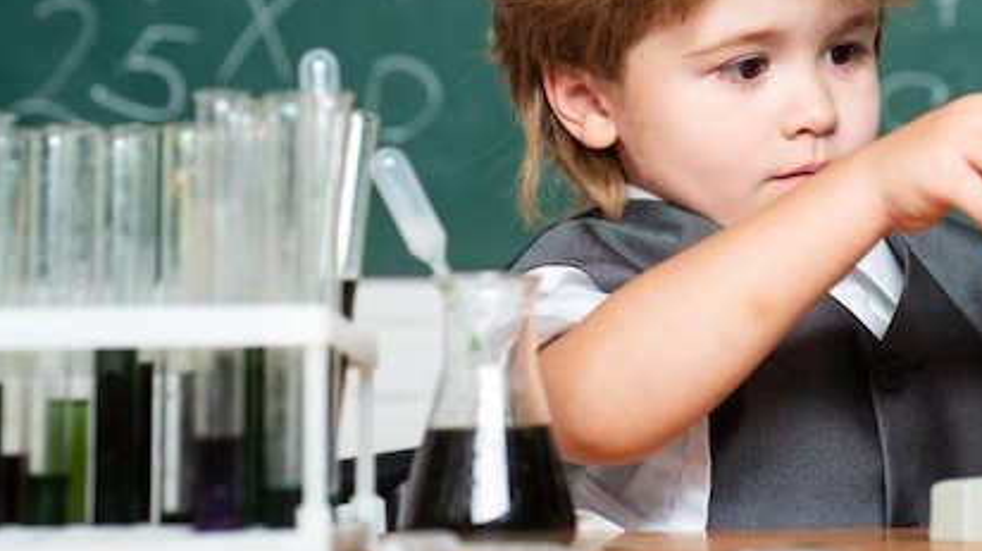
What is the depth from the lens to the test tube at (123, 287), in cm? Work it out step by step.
Edge pixels: (133, 125), (118, 521)
Physical span parallel to the image plane ≈ 17.7 cm
Span in the image = √((133 - 118)² + (521 - 125)²) = 396 px
Focal length ≈ 1960 px
Depth = focal length × physical span / span in the image = 1960 × 17.7 / 396 = 87.6 cm
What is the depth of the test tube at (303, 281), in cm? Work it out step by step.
Edge pixels: (300, 60), (291, 523)
Physical span parallel to the image plane ≈ 20.9 cm
Span in the image = √((300 - 291)² + (523 - 60)²) = 463 px
Depth = focal length × physical span / span in the image = 1960 × 20.9 / 463 = 88.5 cm
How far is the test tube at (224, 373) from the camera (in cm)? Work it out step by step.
Edge pixels: (230, 90), (227, 529)
Physical span parallel to the image plane ≈ 19.7 cm
Span in the image = √((230 - 227)² + (529 - 90)²) = 439 px
Depth = focal length × physical span / span in the image = 1960 × 19.7 / 439 = 88.0 cm
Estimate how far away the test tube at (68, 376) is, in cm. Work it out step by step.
Edge pixels: (68, 123), (55, 524)
Physical span parallel to the image plane ≈ 18.4 cm
Span in the image = √((68 - 55)² + (524 - 123)²) = 401 px
Depth = focal length × physical span / span in the image = 1960 × 18.4 / 401 = 89.9 cm
